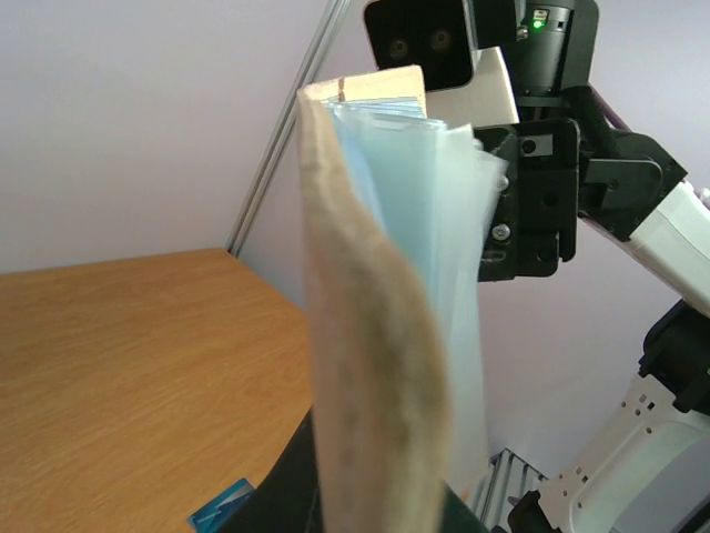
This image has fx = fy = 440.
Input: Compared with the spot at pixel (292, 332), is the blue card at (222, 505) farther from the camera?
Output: no
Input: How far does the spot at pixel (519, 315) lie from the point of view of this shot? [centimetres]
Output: about 77.2 cm
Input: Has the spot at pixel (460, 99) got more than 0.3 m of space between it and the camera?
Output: no
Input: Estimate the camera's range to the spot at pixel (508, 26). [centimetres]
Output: about 17.1 cm
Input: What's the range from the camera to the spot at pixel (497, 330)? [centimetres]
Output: about 79.1 cm
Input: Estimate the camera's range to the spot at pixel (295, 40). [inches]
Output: about 32.5 in
